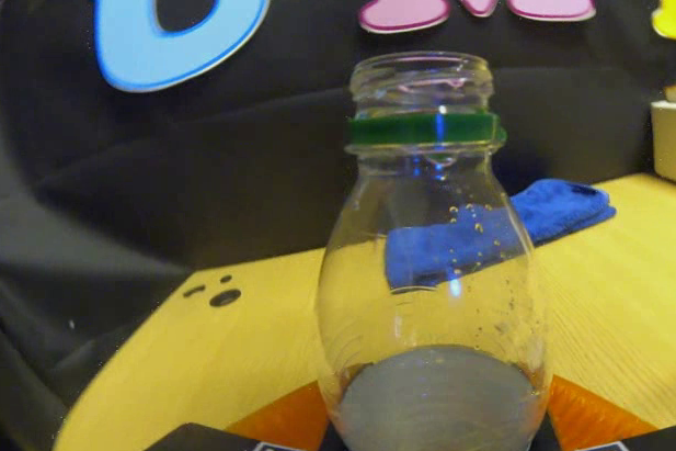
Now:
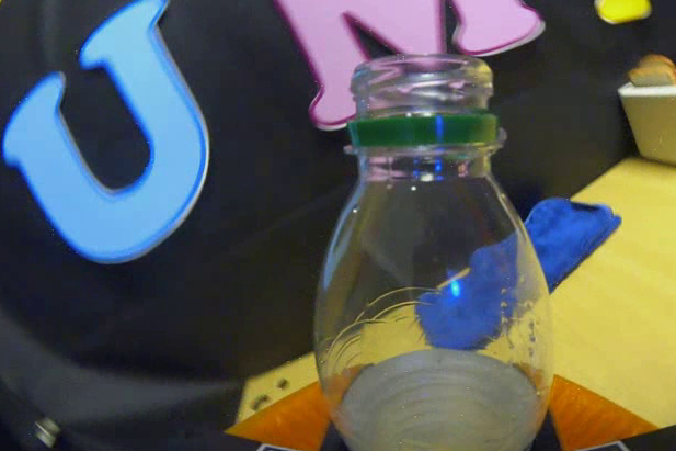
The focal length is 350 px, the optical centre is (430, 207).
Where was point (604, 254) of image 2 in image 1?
[592, 236]
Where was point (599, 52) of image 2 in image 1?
[643, 57]
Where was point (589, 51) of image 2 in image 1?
[634, 52]
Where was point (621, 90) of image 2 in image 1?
[654, 103]
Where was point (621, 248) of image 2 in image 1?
[613, 237]
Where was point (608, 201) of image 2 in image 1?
[608, 191]
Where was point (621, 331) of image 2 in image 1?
[588, 294]
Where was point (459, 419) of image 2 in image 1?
moved
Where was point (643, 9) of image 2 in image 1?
out of view
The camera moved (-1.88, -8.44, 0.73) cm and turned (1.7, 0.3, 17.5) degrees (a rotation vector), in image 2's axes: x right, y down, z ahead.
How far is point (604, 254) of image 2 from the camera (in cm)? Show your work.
Same point in image 1: (592, 236)
Lens distortion: too large to triangulate
Depth ≈ 40.6 cm
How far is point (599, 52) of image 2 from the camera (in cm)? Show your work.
Same point in image 1: (643, 57)
Lens distortion: too large to triangulate
Depth ≈ 48.1 cm
